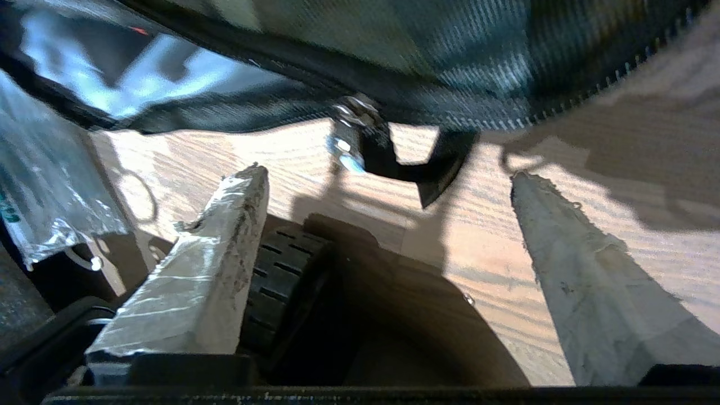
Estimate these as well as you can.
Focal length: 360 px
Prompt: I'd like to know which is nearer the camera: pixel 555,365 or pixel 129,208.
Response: pixel 555,365

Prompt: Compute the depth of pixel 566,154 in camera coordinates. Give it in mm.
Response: 257 mm

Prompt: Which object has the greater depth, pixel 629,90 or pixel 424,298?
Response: pixel 424,298

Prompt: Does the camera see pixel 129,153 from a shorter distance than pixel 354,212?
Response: nope

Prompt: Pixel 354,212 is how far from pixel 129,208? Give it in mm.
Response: 378 mm

